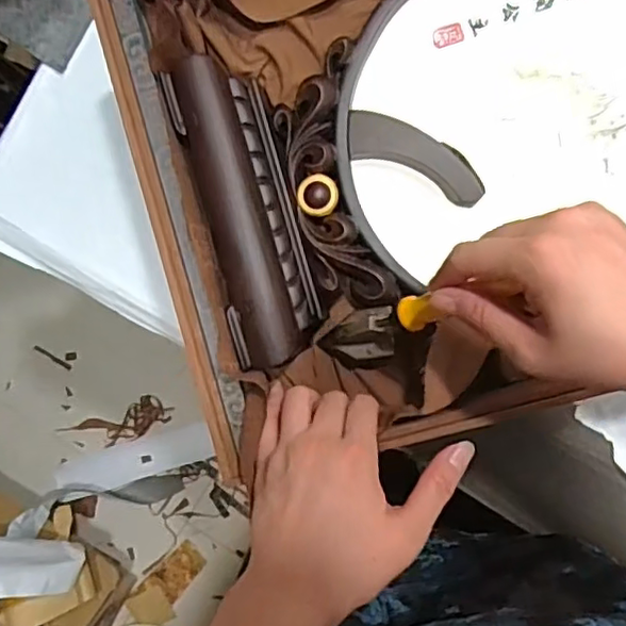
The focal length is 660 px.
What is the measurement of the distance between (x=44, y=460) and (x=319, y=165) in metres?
1.193

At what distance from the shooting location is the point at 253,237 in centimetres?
44.6

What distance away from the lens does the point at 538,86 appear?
47.2 cm

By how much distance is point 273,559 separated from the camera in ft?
1.161

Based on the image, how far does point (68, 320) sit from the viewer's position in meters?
1.421

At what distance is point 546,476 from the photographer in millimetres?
546

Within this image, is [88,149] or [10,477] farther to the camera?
[10,477]

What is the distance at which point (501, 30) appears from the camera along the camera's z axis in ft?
1.543

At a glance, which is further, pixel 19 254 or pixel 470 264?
pixel 19 254

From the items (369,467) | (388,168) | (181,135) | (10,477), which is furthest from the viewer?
(10,477)

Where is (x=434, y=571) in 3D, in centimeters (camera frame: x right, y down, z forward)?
(8.4, 17.7, 45.1)

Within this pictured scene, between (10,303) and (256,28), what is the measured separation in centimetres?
116.5

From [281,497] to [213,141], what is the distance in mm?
237

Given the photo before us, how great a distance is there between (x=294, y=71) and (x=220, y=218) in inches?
4.81

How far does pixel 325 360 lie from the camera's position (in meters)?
0.483

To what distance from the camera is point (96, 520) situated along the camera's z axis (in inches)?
56.13

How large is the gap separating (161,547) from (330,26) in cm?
125.4

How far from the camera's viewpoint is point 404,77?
0.480 m

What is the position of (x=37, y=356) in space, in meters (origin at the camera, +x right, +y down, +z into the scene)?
(-0.600, 0.094, 1.431)

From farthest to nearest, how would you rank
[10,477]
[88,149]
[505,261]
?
[10,477] > [88,149] > [505,261]

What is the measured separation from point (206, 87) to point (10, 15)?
0.244 metres

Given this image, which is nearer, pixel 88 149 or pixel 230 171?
pixel 230 171

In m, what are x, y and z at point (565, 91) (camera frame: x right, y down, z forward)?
(0.181, -0.159, 0.470)
